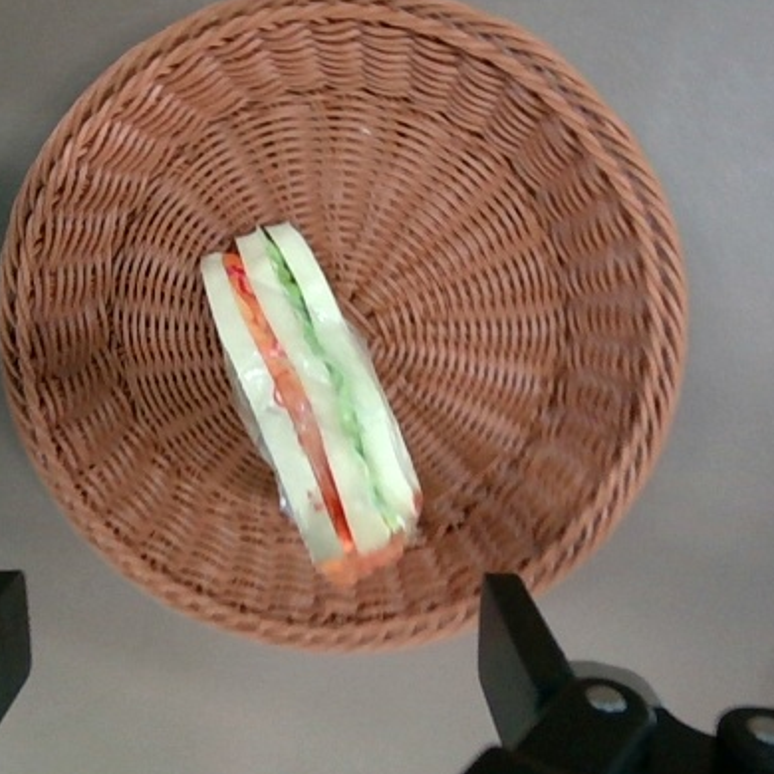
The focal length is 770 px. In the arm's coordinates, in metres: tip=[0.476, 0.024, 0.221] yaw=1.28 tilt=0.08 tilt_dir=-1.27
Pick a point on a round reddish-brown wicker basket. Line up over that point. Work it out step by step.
Round reddish-brown wicker basket: pixel (511, 187)
Spot straight below the gripper: (307, 399)
Error right in the image ≈ 0.087 m
Error up in the image ≈ 0.078 m
Image right, in the arm's axes = (cos(yaw), sin(yaw)) = (cos(1.28), sin(1.28)) = (0.287, 0.958)
Image up, in the arm's axes = (-sin(yaw), cos(yaw)) = (-0.958, 0.287)
Move = error right × image right + error up × image up = 0.087 × (0.287, 0.958) + 0.078 × (-0.958, 0.287) = (-0.050, 0.106) m
New position = tip + move = (0.476, 0.024) + (-0.050, 0.106) = (0.426, 0.130) m
Length of the move = √((-0.050)² + 0.106²) = 0.117 m
Lined up to begin with (within 0.02 m)? 0.117 ≥ 0.02, so no
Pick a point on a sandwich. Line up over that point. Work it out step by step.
Sandwich: pixel (312, 417)
Spot straight below the gripper: (307, 399)
Error right in the image ≈ 0.003 m
Error up in the image ≈ -0.005 m
Image right, in the arm's axes = (cos(yaw), sin(yaw)) = (cos(1.28), sin(1.28)) = (0.287, 0.958)
Image up, in the arm's axes = (-sin(yaw), cos(yaw)) = (-0.958, 0.287)
Move = error right × image right + error up × image up = 0.003 × (0.287, 0.958) + (-0.005) × (-0.958, 0.287) = (0.006, 0.001) m
New position = tip + move = (0.476, 0.024) + (0.006, 0.001) = (0.482, 0.025) m
Length of the move = √(0.006² + 0.001²) = 0.006 m
Lined up to begin with (within 0.02 m)? 0.006 < 0.02, so yes
